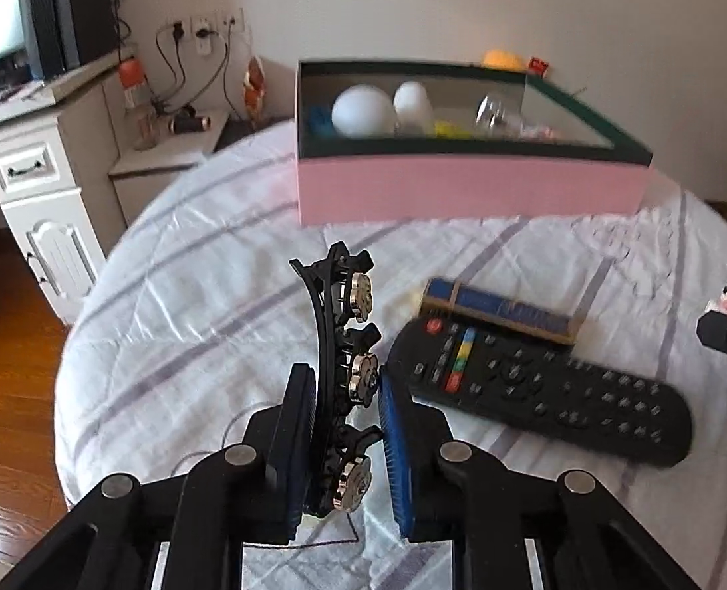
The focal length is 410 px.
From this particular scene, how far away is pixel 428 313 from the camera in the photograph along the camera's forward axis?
0.189 meters

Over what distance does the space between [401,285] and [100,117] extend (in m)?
1.023

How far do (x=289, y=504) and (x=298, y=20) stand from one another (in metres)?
1.308

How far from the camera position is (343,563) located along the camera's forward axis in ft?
0.374

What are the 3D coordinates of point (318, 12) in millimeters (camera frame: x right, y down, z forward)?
(-125, -852, 1024)

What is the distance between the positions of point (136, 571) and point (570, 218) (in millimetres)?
313

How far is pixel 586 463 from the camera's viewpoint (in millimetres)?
139

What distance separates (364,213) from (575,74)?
149.6 cm

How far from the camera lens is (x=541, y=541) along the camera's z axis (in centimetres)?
6.6

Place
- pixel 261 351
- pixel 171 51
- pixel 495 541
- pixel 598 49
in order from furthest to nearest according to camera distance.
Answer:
pixel 598 49
pixel 171 51
pixel 261 351
pixel 495 541

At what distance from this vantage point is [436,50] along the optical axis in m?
1.153

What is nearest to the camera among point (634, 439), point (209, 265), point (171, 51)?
point (634, 439)

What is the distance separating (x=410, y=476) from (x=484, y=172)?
21.5 cm

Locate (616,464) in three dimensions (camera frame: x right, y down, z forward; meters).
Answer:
(0.106, 0.072, 0.138)

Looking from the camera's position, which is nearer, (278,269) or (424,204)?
(278,269)

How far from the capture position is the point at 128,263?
219 millimetres

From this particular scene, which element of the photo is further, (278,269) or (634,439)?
(278,269)

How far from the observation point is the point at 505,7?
1.062m

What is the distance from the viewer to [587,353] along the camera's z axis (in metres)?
0.184

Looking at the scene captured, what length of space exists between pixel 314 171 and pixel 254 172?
0.297 ft

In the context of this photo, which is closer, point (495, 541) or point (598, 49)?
point (495, 541)

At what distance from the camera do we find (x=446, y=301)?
0.188 meters

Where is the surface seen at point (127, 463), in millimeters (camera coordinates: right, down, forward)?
(-91, 68, 132)
